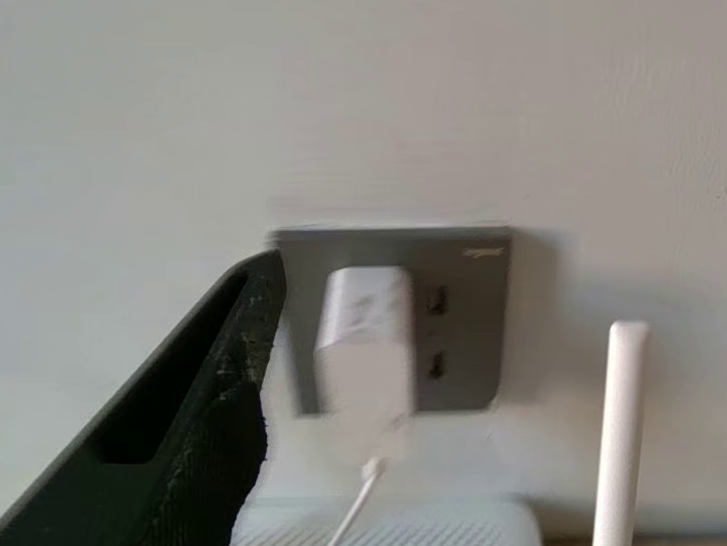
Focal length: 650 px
**The spot at pixel x=396, y=177 is how far from the camera (centimeters)? Format: JSON**
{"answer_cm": 28.5}

**Quick one: the spot at pixel x=431, y=345 or the spot at pixel x=334, y=503, which is farther out from the camera? Format: JSON**
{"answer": "spot at pixel x=334, y=503"}

**what's the real distance the dark grey square socket plate at x=465, y=320 to the spot at pixel x=499, y=353
[centimeters] Format: JSON**
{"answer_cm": 2.6}

